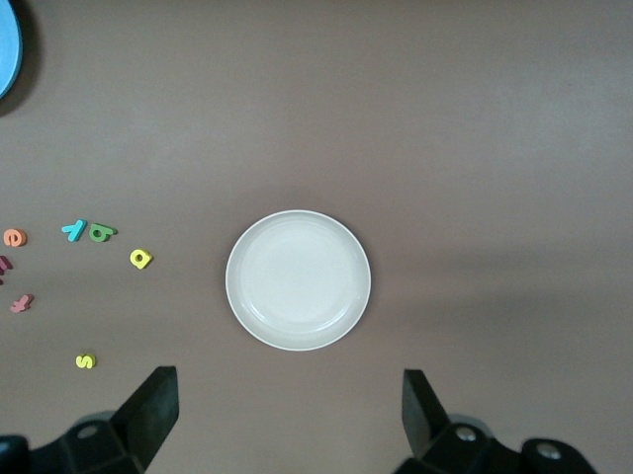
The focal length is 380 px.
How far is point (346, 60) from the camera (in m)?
0.501
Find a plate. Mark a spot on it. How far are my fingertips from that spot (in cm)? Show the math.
Where the fingertips would meet: pixel (293, 377), depth ≈ 16.4 cm
Plate: pixel (298, 269), depth ≈ 54.0 cm
Ahead = object depth − fingertip depth = 54.0 − 16.4 = 37.6 cm
Right of the fingertips ≈ -1.8 cm
Down from the fingertips ≈ -1.7 cm
Straight-line distance = √(ahead² + right² + down²) = √(37.6² + (-1.8)² + (-1.7)²) = 37.7 cm
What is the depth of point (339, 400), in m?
0.575
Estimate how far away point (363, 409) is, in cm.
57.6
